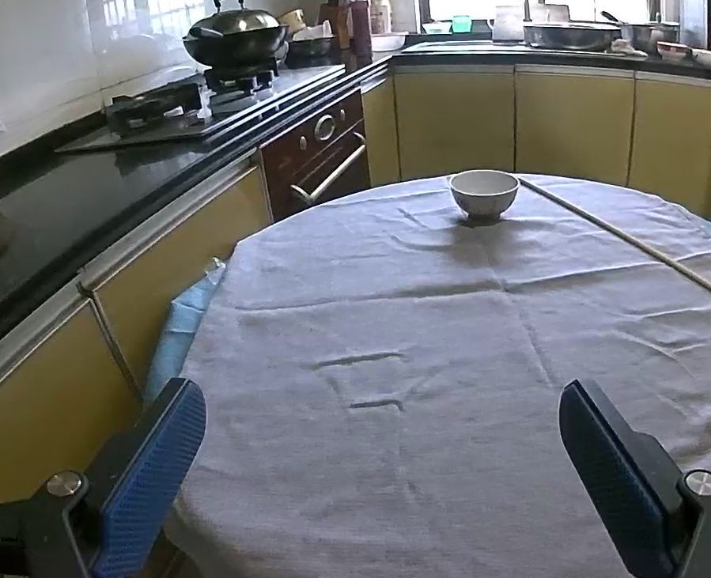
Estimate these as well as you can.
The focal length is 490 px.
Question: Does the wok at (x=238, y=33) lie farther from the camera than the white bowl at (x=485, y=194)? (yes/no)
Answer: yes

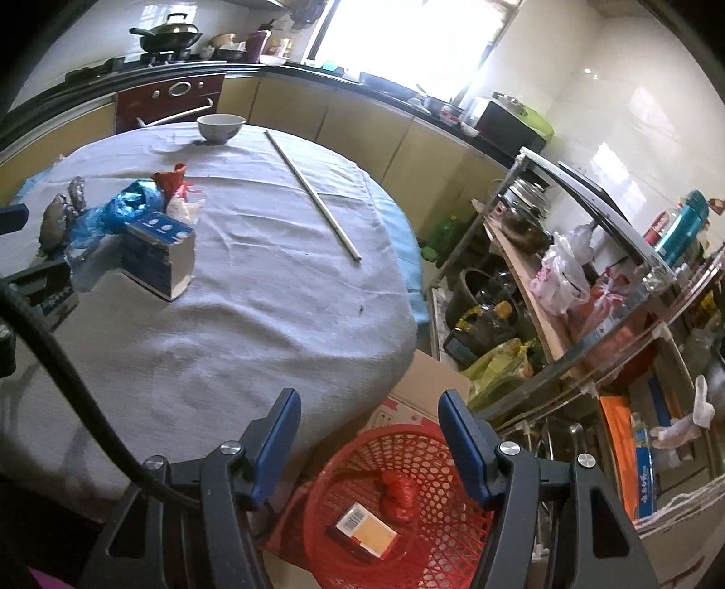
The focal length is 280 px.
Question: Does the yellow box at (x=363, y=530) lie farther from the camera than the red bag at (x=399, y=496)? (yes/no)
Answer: no

